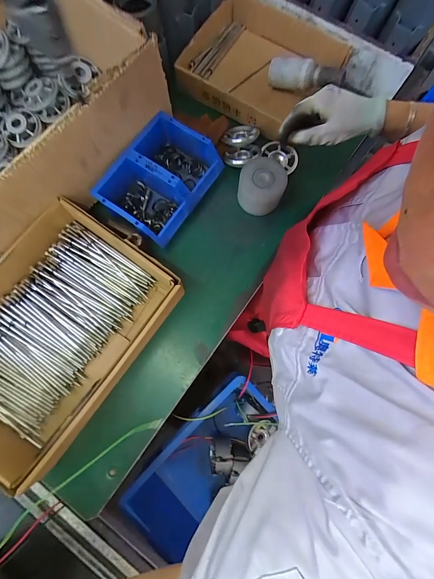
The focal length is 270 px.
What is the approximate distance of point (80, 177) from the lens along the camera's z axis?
45.8 centimetres

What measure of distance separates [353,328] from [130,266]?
0.394 metres

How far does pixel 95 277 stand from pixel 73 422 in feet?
0.775

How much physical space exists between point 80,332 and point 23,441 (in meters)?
0.191

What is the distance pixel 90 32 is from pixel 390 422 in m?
0.694

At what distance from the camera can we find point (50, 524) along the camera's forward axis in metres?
0.434

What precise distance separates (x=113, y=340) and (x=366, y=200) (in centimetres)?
44.1

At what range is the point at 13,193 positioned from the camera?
39.0 cm

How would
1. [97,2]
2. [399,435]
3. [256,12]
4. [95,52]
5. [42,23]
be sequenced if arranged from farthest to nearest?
[256,12] → [95,52] → [97,2] → [42,23] → [399,435]

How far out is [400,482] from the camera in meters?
0.154

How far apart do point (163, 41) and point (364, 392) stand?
68.3 centimetres

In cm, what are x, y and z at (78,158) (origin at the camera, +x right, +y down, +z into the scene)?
(-22.2, -21.0, 42.7)

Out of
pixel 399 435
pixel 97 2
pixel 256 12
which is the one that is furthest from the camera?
pixel 256 12

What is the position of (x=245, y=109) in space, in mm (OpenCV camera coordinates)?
(58, -361, 536)

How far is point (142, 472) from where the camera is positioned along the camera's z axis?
1.760 ft

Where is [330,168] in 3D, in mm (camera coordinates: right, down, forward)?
(231, -246, 544)

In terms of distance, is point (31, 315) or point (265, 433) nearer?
point (31, 315)

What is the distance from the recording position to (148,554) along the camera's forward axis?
453 millimetres

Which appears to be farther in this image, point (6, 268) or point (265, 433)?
point (265, 433)

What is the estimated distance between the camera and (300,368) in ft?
0.867

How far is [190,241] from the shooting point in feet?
1.796

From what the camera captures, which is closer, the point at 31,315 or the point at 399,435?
the point at 399,435

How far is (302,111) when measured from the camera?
0.388 metres
